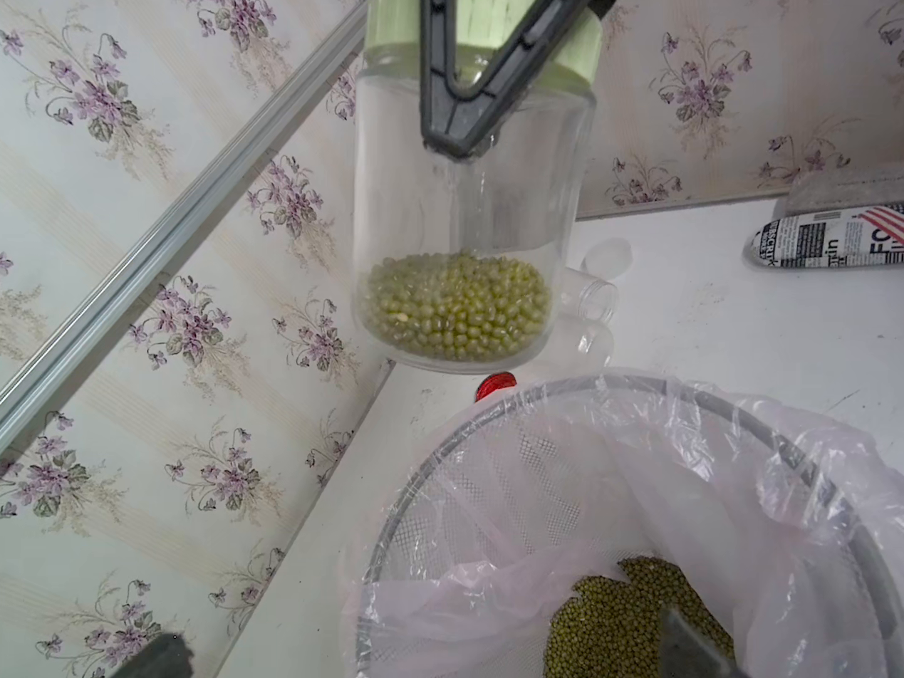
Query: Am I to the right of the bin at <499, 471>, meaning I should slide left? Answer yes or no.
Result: no
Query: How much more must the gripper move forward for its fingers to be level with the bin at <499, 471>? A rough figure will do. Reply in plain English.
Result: Something like 8 inches.
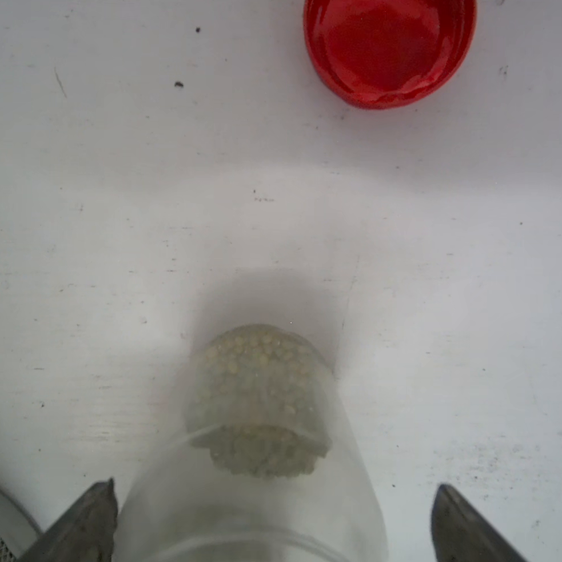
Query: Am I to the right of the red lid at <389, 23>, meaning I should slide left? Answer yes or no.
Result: no
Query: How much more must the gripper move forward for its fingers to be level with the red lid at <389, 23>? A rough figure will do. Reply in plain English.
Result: Something like 5 inches.
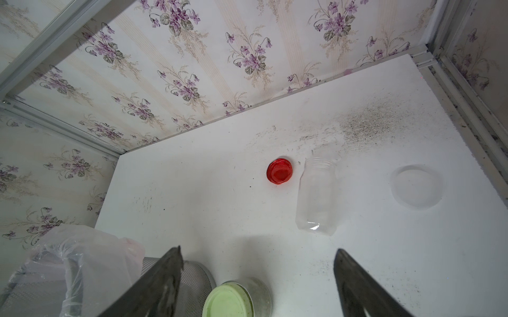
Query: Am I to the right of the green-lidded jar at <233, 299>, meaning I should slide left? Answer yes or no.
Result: yes
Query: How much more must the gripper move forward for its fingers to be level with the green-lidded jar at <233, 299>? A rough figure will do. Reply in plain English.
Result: Something like 4 inches.
